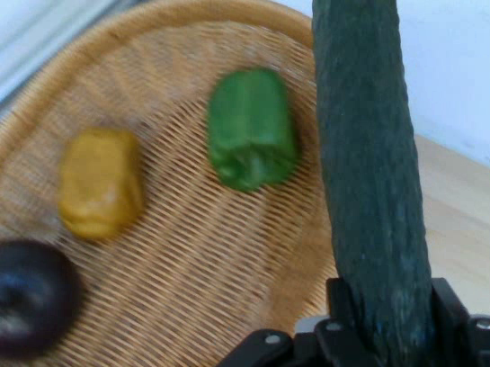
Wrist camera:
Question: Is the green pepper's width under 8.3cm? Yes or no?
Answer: Yes.

